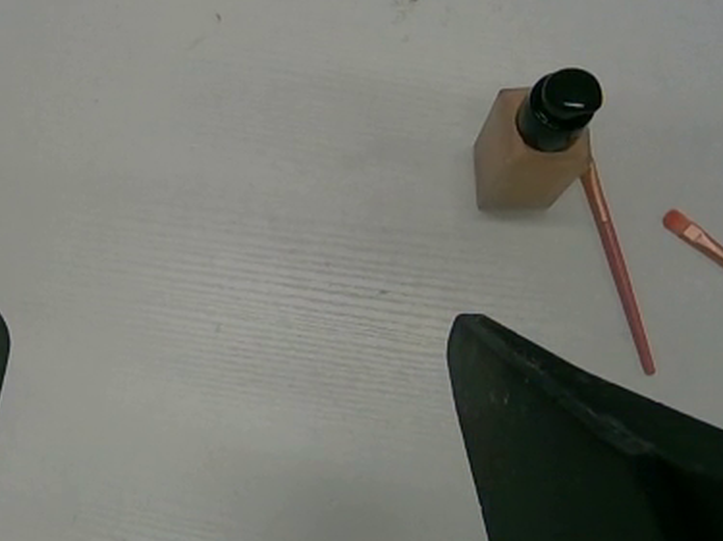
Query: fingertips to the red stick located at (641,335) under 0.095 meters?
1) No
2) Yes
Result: 1
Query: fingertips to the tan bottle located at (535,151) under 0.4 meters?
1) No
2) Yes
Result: 2
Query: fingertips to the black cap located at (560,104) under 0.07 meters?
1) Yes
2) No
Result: 2
